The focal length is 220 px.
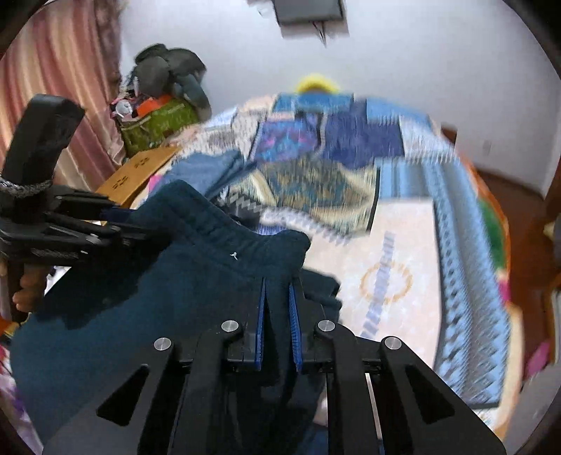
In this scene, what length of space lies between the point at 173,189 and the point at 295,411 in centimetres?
18.9

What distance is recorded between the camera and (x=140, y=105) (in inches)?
44.97

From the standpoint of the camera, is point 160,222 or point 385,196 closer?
point 160,222

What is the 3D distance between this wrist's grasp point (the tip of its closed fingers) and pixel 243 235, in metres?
0.054

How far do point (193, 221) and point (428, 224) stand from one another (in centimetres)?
27.5

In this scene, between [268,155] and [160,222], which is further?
[268,155]

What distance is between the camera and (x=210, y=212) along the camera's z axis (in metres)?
0.171

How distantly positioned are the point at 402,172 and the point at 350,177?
10.3 cm

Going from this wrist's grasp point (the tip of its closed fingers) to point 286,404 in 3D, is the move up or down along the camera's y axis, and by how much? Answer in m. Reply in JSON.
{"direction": "down", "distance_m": 0.057}

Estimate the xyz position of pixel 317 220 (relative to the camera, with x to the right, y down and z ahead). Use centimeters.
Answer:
(5.9, -1.6, 29.1)

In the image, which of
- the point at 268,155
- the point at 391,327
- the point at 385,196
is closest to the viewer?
the point at 391,327

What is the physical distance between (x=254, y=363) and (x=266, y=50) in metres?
1.588

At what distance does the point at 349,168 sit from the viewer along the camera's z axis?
41.1cm

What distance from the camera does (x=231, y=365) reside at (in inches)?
2.37

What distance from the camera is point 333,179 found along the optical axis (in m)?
0.358

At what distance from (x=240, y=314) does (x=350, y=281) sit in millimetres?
164

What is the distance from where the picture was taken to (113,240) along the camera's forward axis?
0.126 m

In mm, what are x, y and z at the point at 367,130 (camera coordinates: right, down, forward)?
(228, -249, 449)

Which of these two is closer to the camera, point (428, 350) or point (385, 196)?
point (428, 350)

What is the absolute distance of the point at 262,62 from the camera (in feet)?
3.704

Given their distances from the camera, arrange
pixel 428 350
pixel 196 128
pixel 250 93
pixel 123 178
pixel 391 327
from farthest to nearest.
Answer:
1. pixel 250 93
2. pixel 196 128
3. pixel 123 178
4. pixel 391 327
5. pixel 428 350

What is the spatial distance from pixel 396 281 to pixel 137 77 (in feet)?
6.382

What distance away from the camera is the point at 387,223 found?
0.852 feet

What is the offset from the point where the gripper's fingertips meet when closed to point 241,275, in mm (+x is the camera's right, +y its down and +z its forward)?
(-22, -8, 10)

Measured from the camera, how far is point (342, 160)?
43.4cm

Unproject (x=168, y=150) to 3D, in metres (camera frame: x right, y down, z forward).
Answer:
(-0.441, -0.340, 0.778)

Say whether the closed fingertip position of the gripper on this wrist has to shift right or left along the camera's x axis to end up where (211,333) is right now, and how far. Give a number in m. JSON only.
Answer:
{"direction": "left", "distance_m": 0.023}
